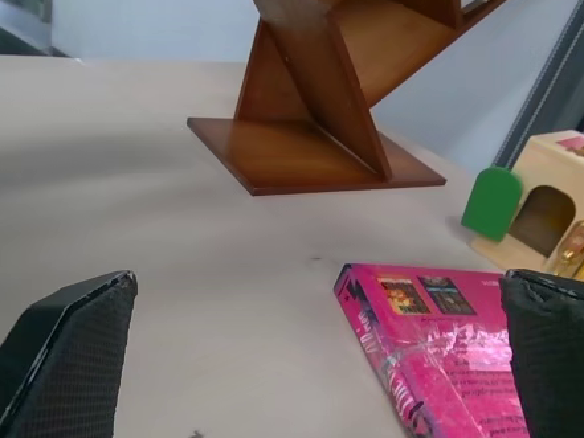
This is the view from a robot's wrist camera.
300 mm — is the surface at [568, 49] closer than that to the camera?
=> no
How far is the surface at [409, 373] from me, looking through this camera, in mm? Just the number.
=> 292
The surface at [235, 150] closer than the surface at [509, 131]?
=> yes
Estimate the distance between the camera and the surface at [372, 430]. Report lengths in mm. Just the number.
=> 284
